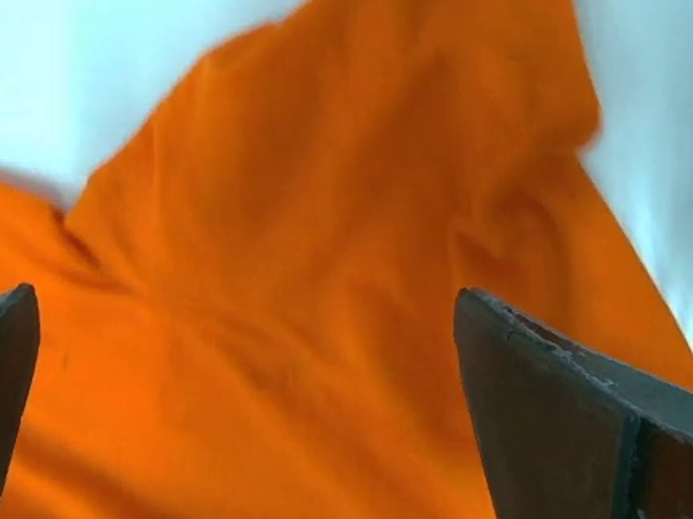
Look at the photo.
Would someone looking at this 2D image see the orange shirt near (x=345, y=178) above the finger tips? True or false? True
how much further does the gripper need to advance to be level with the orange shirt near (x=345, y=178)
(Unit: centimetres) 6 cm
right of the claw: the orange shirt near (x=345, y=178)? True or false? True
